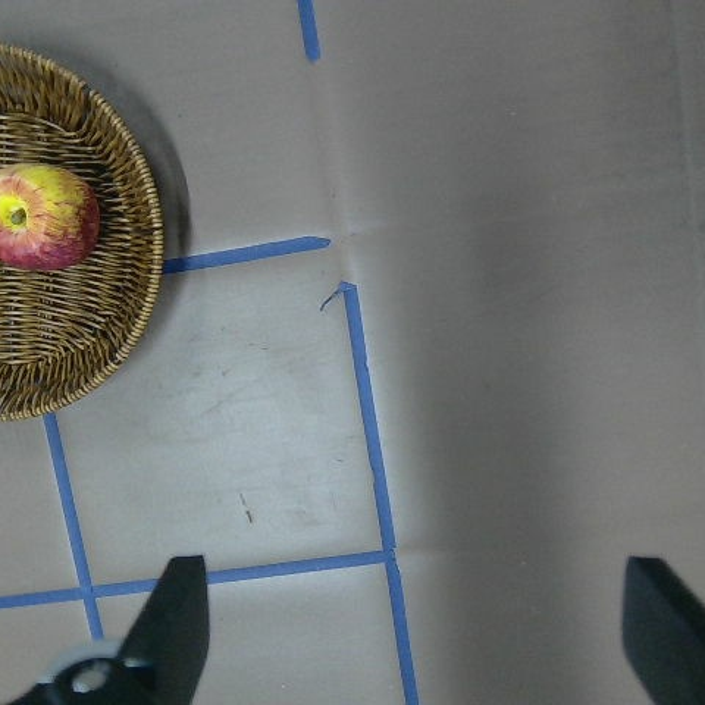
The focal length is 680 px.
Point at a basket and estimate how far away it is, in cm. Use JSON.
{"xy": [19, 391], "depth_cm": 47.8}
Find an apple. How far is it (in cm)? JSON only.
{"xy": [34, 218], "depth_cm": 41.1}
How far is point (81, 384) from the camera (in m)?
0.463
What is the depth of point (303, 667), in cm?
51.9
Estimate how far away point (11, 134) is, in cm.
47.2
